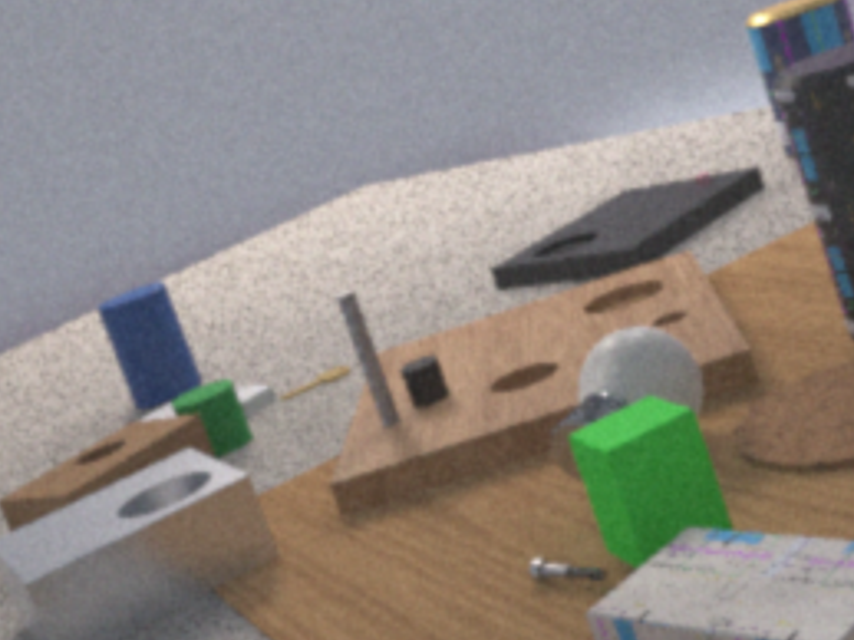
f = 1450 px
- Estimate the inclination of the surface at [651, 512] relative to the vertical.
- Around 0°.
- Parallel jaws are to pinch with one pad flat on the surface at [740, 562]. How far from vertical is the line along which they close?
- Around 0°.
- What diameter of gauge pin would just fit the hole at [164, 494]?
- Around 4 cm.
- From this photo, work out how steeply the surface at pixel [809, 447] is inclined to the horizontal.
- Around 1°.
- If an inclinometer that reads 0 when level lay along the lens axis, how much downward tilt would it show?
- Around 12°.
